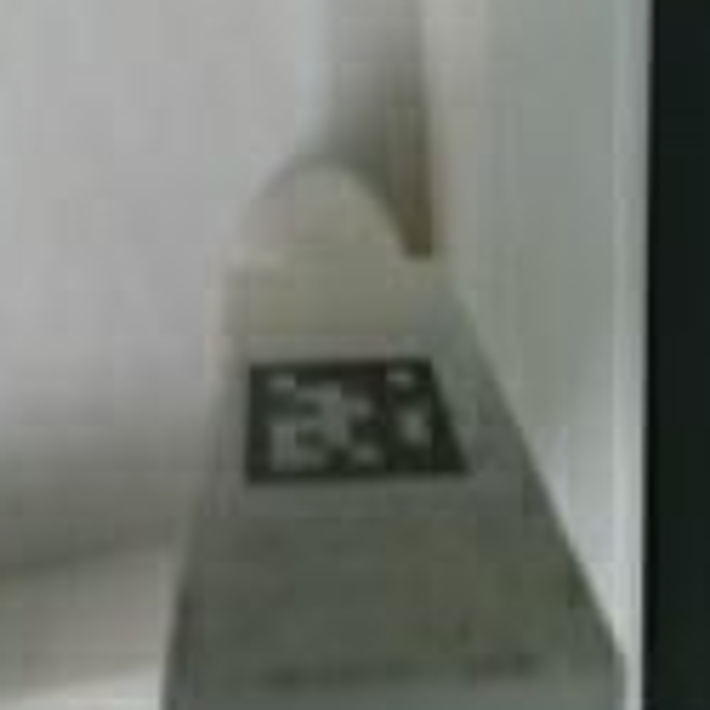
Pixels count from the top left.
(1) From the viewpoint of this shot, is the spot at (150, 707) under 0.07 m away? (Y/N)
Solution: N
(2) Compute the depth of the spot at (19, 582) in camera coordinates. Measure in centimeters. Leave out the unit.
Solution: 15.7
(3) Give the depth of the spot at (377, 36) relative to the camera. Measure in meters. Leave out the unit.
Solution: 0.148
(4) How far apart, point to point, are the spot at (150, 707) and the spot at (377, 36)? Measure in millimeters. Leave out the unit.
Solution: 71
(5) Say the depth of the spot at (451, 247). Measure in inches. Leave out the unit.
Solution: 5.1
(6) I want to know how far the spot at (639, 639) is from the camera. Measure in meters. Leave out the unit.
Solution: 0.143
